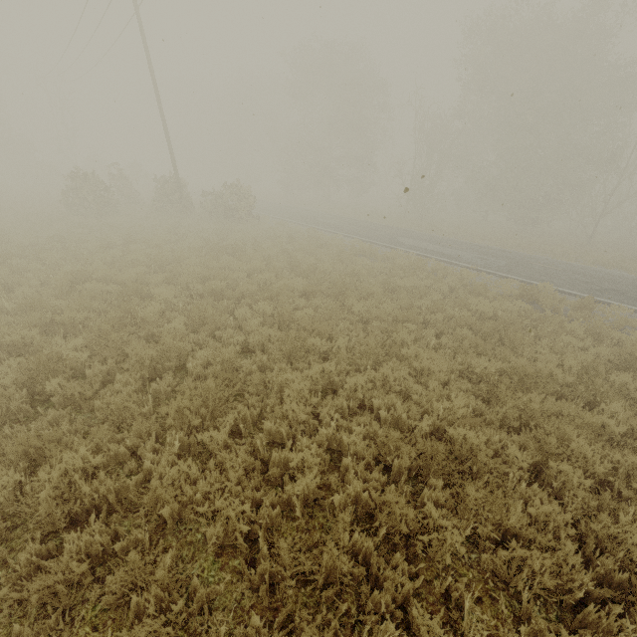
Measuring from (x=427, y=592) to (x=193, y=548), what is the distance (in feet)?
8.33

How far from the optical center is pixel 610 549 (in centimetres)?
371

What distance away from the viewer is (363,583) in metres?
3.26

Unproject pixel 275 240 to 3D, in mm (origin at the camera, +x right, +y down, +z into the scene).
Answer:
(-2226, -4017, 16375)

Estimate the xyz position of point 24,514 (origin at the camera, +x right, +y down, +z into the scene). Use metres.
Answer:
(-3.20, 2.13, 3.46)

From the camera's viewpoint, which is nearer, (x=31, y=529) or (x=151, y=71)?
(x=31, y=529)

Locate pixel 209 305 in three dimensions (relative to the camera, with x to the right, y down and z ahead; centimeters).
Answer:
(-278, -34, 812)

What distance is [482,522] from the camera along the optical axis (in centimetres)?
361

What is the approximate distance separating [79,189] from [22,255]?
31.0 feet

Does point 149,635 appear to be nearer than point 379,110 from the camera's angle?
Yes

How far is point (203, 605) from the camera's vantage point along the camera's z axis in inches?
120

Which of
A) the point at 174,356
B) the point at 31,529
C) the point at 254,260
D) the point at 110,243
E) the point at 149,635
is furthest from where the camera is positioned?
the point at 110,243

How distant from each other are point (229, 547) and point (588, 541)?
4041 millimetres

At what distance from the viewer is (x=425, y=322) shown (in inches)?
380

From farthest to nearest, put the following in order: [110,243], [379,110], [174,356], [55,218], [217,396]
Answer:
[379,110] > [55,218] > [110,243] > [174,356] > [217,396]

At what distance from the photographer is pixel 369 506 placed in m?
4.00

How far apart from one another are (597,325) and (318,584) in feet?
32.7

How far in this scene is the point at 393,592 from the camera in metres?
3.04

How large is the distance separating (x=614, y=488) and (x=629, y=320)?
8.63 meters

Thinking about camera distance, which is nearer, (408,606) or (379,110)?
(408,606)

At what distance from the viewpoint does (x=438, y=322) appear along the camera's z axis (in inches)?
354
